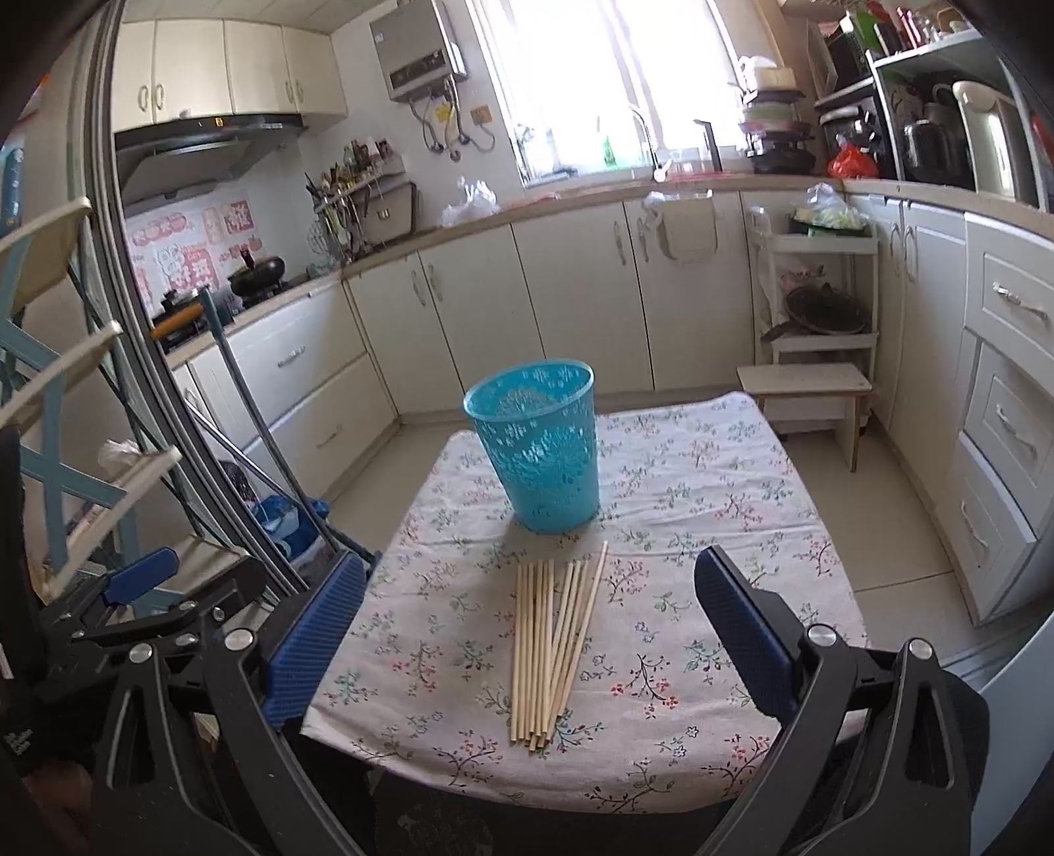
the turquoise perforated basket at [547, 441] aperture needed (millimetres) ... 111
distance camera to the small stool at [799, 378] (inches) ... 35.4
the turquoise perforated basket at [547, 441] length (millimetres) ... 193
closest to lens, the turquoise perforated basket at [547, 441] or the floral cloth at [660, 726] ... floral cloth
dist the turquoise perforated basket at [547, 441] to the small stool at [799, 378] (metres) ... 0.889
